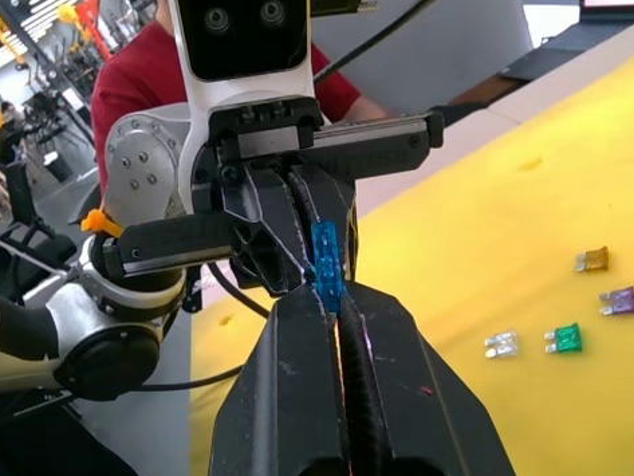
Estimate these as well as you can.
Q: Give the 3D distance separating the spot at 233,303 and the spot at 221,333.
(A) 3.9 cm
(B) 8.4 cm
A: (A)
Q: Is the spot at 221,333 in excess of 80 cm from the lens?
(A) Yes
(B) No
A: (B)
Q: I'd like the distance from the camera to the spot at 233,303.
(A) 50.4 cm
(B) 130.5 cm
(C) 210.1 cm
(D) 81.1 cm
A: (A)
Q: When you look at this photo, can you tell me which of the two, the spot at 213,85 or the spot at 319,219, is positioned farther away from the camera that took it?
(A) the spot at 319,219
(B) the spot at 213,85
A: (B)
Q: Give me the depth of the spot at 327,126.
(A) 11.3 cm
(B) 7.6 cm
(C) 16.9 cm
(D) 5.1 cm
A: (C)
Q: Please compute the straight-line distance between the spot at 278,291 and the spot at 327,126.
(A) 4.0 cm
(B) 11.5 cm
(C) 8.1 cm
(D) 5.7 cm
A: (D)
